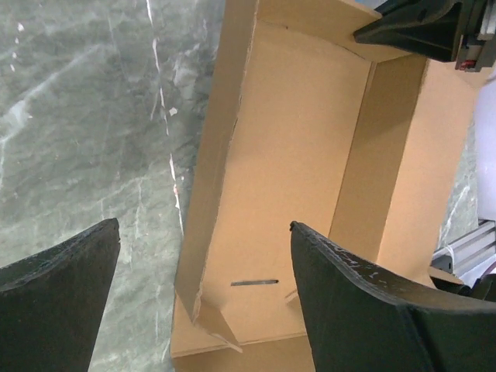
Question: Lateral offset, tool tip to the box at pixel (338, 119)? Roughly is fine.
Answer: Close to 13 cm to the right.

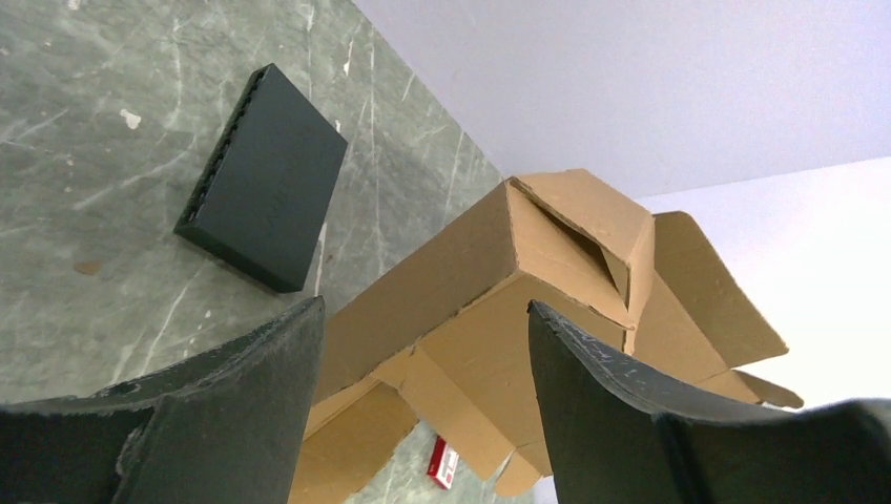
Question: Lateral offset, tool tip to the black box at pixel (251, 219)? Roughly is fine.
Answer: Close to 14 cm to the left.

